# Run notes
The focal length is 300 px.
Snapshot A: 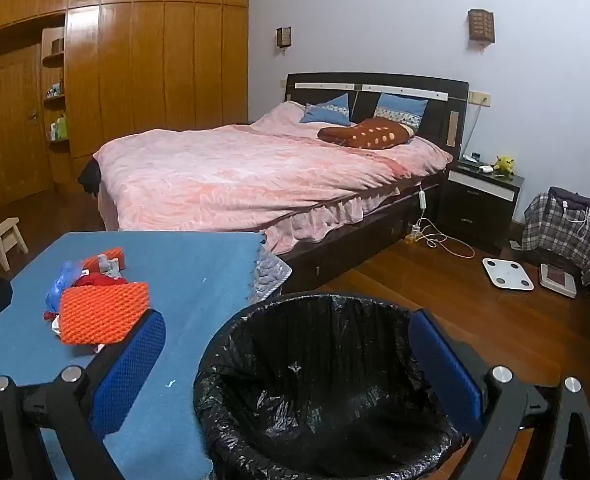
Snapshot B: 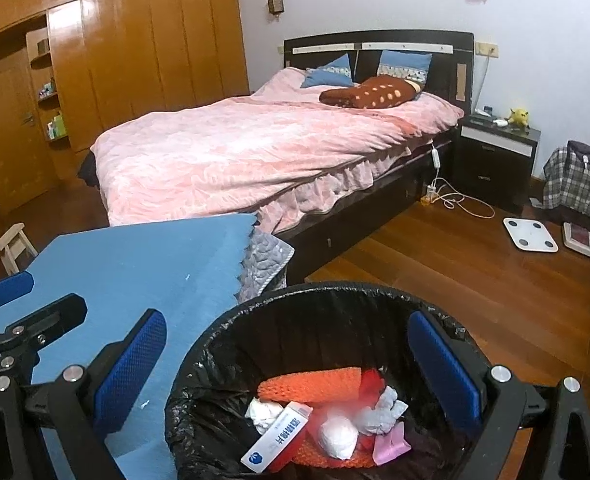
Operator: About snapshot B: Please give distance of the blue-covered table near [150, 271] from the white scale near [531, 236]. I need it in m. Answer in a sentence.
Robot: My estimate is 1.66 m.
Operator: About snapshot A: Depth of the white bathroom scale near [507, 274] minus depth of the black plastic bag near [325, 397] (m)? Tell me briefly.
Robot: By about 0.89 m.
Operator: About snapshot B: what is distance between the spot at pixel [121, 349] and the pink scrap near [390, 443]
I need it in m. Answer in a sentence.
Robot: The distance is about 0.33 m.
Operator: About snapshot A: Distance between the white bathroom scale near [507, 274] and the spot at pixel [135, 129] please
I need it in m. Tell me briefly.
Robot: Looks like 3.58 m.
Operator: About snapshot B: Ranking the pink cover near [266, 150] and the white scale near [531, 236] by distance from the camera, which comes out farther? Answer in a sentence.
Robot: The white scale is further.
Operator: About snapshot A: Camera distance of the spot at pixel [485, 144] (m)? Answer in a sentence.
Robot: I'd say 1.67 m.
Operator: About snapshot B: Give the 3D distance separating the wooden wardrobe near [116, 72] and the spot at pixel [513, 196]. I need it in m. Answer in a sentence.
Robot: It's about 3.60 m.
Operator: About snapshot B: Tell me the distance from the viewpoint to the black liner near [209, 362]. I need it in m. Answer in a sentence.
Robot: I'd estimate 0.31 m.
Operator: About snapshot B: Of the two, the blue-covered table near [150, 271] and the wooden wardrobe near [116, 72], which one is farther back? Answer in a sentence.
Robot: The wooden wardrobe sits farther back.
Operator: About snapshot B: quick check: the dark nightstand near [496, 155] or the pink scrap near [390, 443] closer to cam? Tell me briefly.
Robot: The pink scrap, by the look of it.
